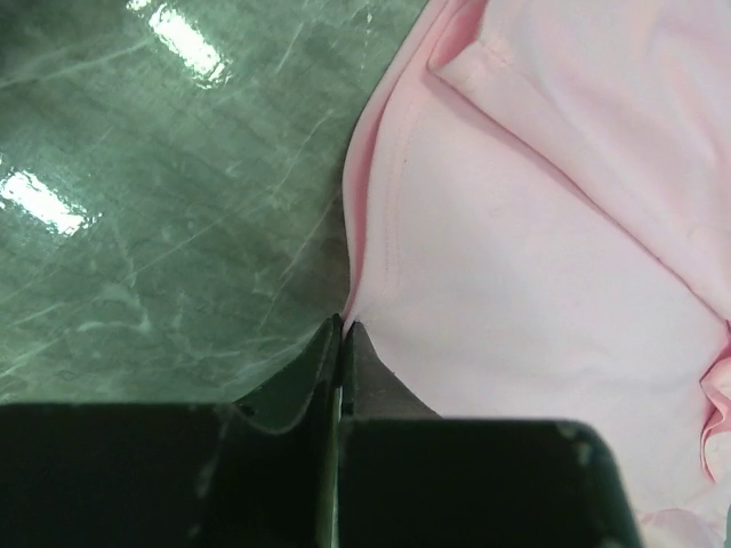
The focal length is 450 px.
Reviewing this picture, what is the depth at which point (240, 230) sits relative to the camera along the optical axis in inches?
6.99

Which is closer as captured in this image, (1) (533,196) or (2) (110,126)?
(2) (110,126)

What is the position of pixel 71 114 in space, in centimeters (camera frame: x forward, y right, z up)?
(14.3, -9.5, 5.3)

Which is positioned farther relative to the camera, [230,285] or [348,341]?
[230,285]

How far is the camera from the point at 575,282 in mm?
268

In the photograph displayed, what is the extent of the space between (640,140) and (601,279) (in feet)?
0.274

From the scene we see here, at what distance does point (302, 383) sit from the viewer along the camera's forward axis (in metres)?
0.090

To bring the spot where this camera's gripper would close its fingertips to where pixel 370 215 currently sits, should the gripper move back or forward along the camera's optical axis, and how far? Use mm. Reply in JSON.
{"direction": "forward", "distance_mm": 42}

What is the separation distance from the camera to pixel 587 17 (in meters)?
0.203

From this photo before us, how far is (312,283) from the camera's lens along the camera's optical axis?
198mm

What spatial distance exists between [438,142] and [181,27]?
0.110 metres

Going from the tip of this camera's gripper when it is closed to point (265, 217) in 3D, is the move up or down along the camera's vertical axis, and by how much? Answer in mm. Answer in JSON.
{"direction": "up", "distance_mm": 42}

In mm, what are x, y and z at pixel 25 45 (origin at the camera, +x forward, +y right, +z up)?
(134, -102, 70)

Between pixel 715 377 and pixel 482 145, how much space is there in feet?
1.044

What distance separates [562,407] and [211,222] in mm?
256

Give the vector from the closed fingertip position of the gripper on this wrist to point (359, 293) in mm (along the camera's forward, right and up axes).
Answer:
(43, 4, 10)

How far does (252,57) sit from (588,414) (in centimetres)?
31.1

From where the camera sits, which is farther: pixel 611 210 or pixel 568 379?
pixel 568 379

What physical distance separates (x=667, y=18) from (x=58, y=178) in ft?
0.949

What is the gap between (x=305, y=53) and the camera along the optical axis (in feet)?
0.546

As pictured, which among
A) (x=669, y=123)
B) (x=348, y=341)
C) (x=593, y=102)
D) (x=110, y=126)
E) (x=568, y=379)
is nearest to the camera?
(x=348, y=341)

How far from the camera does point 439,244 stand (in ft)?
0.713

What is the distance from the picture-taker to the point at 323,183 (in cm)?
18.5

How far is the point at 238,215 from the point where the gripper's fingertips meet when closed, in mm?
66

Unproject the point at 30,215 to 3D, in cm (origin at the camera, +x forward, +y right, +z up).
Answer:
(14.7, -11.1, 2.1)

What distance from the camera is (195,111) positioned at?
158mm

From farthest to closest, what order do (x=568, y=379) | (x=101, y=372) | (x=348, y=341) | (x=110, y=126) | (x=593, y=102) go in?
(x=568, y=379)
(x=593, y=102)
(x=101, y=372)
(x=110, y=126)
(x=348, y=341)
